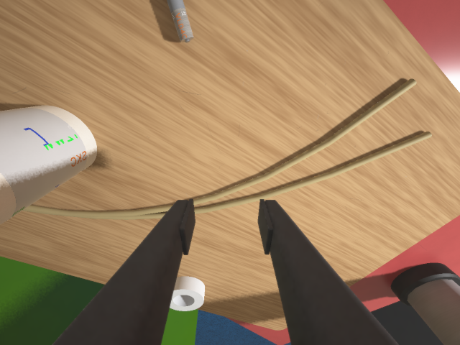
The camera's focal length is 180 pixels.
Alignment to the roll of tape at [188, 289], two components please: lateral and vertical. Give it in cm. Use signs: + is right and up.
[-5.7, -19.5]
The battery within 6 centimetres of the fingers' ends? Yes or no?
no
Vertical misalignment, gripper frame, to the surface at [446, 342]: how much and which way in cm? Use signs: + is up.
-23.7
